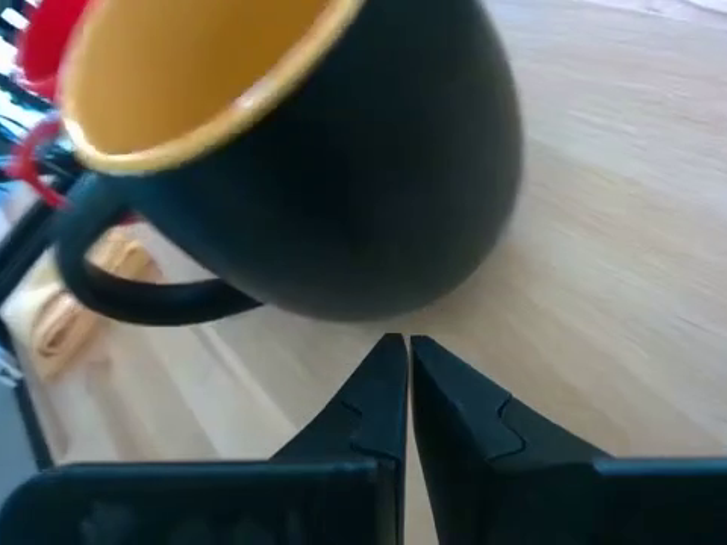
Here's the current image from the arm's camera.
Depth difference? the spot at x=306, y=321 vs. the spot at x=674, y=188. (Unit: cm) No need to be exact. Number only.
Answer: 9
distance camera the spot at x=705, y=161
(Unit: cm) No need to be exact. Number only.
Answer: 29
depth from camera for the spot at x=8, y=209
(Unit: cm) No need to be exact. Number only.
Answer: 67
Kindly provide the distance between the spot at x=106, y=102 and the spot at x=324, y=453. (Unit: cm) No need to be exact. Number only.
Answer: 11
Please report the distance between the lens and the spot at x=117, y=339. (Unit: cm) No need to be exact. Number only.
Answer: 47
